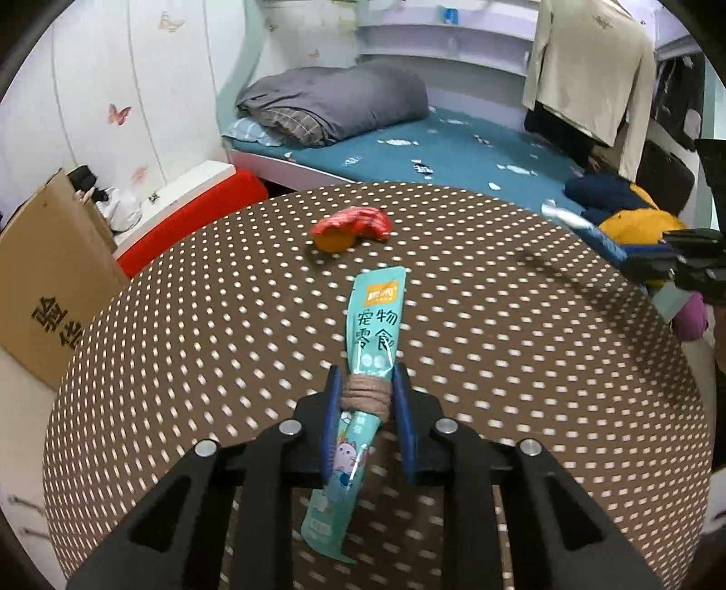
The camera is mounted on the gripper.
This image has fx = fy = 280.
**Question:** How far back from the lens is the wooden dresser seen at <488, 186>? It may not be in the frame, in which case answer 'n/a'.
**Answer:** n/a

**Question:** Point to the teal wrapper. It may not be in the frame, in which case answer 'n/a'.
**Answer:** <372, 344>

